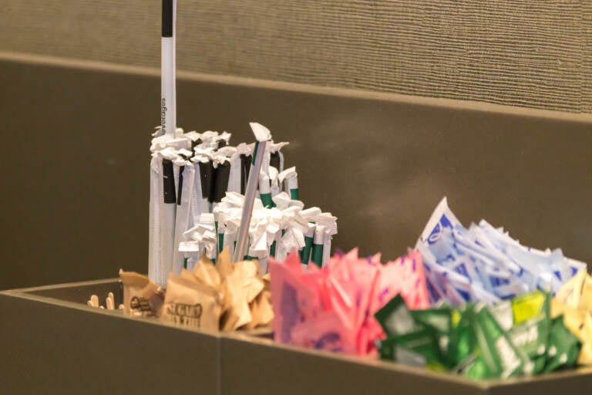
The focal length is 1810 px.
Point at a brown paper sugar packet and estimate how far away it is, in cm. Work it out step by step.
Position in the image: (235, 303)
Edges: (234, 271), (235, 329)
Apparent size = sqrt((235 - 234)**2 + (329 - 271)**2) = 58 px
Real size ~ 3.7 cm
Depth = focal length * real size / apparent size = 1810 * 3.7 / 58 = 115.5 cm
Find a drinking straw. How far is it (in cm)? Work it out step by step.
Position in the image: (251, 188)
Edges: (237, 261), (262, 125)
Apparent size = sqrt((262 - 237)**2 + (261 - 125)**2) = 138 px
Real size ~ 9.5 cm
Depth = focal length * real size / apparent size = 1810 * 9.5 / 138 = 124.6 cm
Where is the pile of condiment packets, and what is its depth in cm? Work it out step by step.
Position in the image: (203, 295)
Edges: (124, 295), (269, 295)
Apparent size = 269 - 124 = 145 px
Real size ~ 9.5 cm
Depth = focal length * real size / apparent size = 1810 * 9.5 / 145 = 118.6 cm
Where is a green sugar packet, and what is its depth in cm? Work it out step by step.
Position in the image: (494, 349)
Edges: (475, 306), (507, 376)
Apparent size = sqrt((507 - 475)**2 + (376 - 306)**2) = 77 px
Real size ~ 4.5 cm
Depth = focal length * real size / apparent size = 1810 * 4.5 / 77 = 105.8 cm
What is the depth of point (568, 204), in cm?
125.7
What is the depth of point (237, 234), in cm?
130.0
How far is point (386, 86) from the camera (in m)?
1.421
